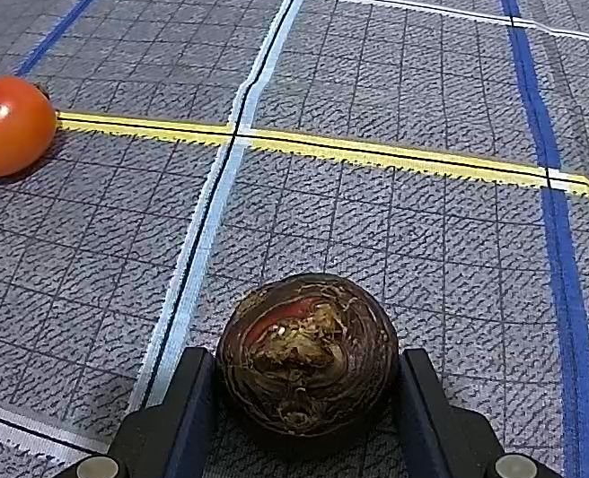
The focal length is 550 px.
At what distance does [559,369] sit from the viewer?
0.409ft

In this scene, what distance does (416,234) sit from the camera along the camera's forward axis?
0.499 feet

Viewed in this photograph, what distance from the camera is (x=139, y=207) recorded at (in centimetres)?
16.0

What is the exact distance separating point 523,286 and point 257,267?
72mm

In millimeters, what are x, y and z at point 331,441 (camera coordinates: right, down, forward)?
(7, 41, 107)

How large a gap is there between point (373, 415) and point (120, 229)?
90 millimetres

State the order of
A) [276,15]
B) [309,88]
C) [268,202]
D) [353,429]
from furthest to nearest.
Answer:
[276,15]
[309,88]
[268,202]
[353,429]

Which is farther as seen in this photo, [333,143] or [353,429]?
[333,143]

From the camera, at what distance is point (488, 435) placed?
0.087 metres

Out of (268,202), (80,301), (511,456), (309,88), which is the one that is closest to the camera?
(511,456)

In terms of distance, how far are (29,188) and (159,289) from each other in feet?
0.208

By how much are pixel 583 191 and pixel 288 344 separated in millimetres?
117

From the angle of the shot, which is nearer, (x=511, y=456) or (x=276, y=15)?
(x=511, y=456)

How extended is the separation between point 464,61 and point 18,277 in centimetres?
18.0

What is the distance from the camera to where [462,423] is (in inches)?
3.53

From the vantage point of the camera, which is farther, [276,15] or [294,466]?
[276,15]

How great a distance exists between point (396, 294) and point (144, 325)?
0.213 feet

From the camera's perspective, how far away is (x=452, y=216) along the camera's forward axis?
0.511ft

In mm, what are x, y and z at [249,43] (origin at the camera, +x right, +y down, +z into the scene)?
(-18, -79, 213)

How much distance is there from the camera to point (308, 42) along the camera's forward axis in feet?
0.697

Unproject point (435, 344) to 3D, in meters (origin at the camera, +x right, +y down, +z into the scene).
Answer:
(0.035, 0.026, 0.131)

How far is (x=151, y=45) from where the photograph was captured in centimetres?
21.5

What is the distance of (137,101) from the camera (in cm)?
19.1
